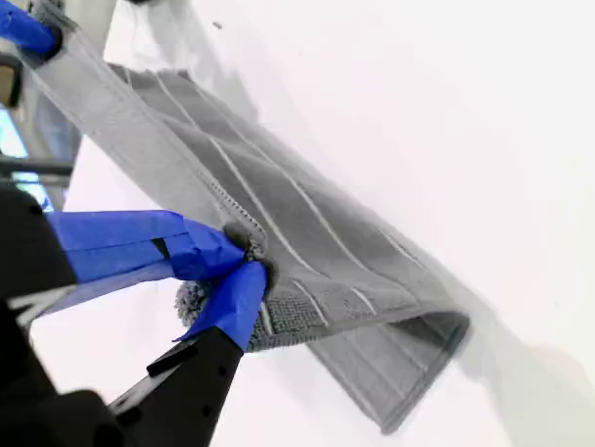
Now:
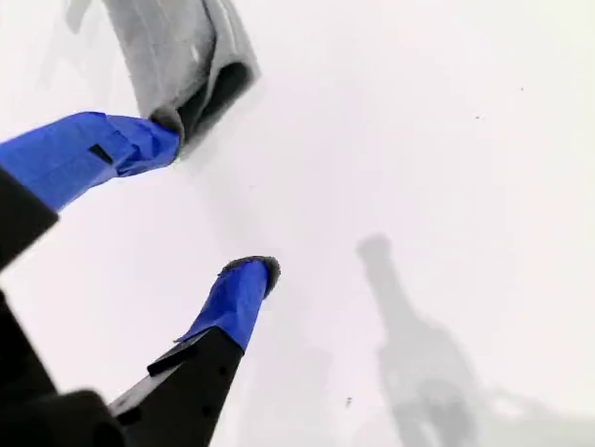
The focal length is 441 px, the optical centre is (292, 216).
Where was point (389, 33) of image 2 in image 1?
[435, 251]
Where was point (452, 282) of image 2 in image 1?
out of view
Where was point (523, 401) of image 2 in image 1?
out of view
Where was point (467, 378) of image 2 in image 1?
out of view
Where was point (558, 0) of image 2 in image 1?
[585, 213]
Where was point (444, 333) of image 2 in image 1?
out of view
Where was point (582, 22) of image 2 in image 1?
out of view
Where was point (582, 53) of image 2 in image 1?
out of view
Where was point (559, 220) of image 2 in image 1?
out of view
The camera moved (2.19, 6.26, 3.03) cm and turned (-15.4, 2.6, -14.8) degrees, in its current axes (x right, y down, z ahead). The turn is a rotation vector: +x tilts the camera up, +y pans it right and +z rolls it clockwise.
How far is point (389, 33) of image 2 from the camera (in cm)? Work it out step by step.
Match in image 1: (435, 251)
Lens distortion: small
Without the rotation = (435, 251) rotated by (15.4, -2.6, 14.8) degrees = (416, 166)
Disparity in y = 166 - 33 = 133 px
Pixels from centre = 166 - 216 = -50 px
Depth = (focal length · move down - pixels from centre · move ahead) / disparity = (441 · 6.26 - (-50) · 3.03) / 133 = (2760.66 - (-151.5)) / 133 = 2912.16 / 133 = 21.9 cm
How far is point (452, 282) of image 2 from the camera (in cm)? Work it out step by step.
Match in image 1: out of view, so can't triangulate
Depth by eye ≈ 20.0 cm
